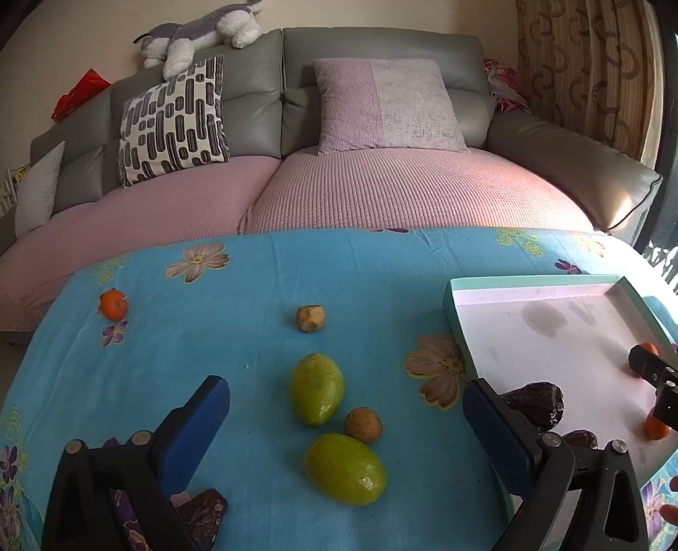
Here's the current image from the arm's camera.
As seen in the photo, which lies farther from the camera: the point at (517, 112) or the point at (361, 336)?
Answer:
Probably the point at (517, 112).
Okay, the point at (450, 211) versus the point at (149, 293): which one's closer to the camera?
Answer:
I'd say the point at (149, 293).
What distance separates the point at (314, 298) from the camera?
Answer:
Approximately 27 centimetres.
I want to know how far the point at (380, 248) is from the camera.
Answer:
Approximately 33 centimetres.
Range to the point at (261, 397)?
Answer:
I'd estimate 19 centimetres.
I need the actual distance from the point at (361, 336) to the point at (314, 298), not the on-screen one.
Answer:
It's about 6 centimetres.
